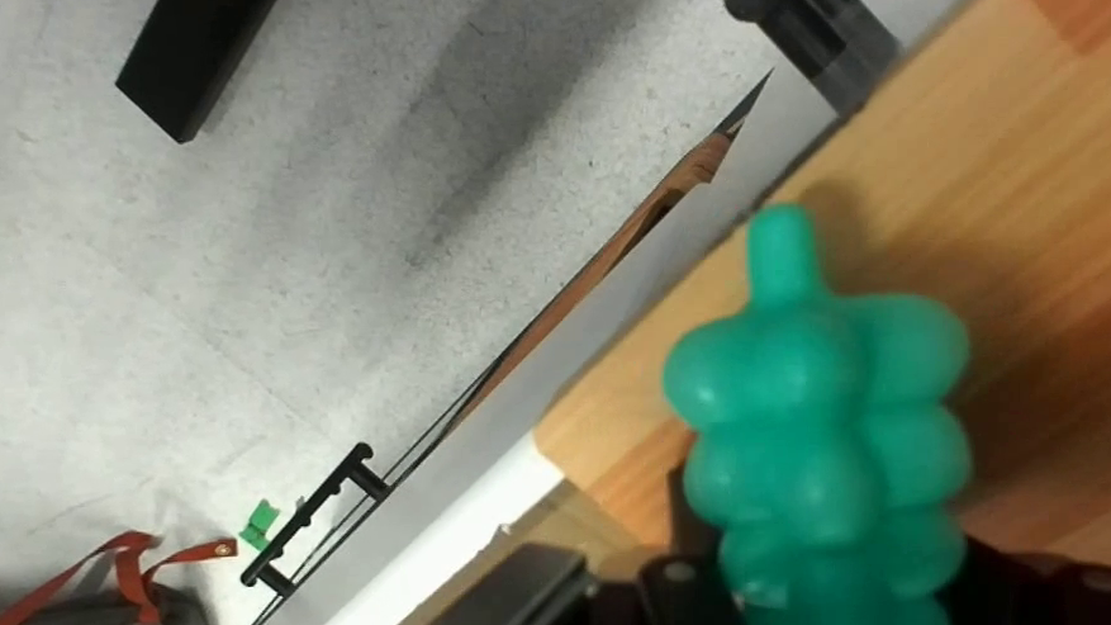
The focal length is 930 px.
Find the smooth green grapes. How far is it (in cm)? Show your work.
Position in the image: (825, 470)
Opposite edges: (684, 474), (970, 468)
Apparent size = √((970 - 684)² + (474 - 468)²) = 286 px
Actual size ≈ 4.1 cm
Depth = focal length · actual size / apparent size = 930 · 4.1 / 286 = 13.3 cm
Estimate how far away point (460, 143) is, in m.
0.803
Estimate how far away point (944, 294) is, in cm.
14.2
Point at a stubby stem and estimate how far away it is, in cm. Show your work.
Position in the image: (784, 254)
Opposite edges: (781, 207), (789, 306)
Apparent size = √((789 - 781)² + (306 - 207)²) = 99 px
Actual size ≈ 1.4 cm
Depth = focal length · actual size / apparent size = 930 · 1.4 / 99 = 13.2 cm
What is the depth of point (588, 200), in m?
0.807
